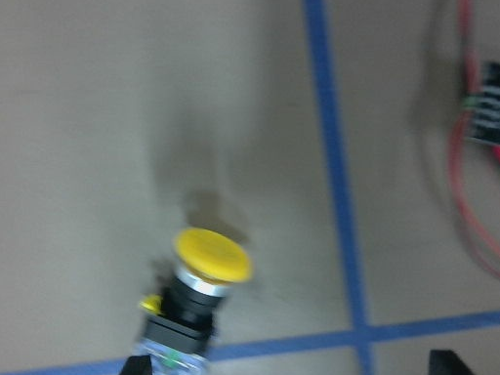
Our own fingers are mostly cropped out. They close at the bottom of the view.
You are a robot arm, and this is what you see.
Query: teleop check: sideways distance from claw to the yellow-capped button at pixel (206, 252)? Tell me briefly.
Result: About 3.6 cm to the left.
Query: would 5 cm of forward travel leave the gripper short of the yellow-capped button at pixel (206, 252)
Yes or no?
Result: yes
